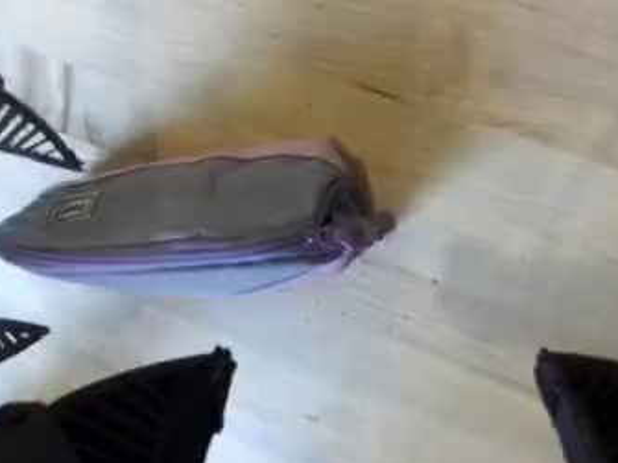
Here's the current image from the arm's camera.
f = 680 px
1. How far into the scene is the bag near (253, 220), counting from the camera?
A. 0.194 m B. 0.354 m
B.
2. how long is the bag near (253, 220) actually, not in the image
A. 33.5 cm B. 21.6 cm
B.
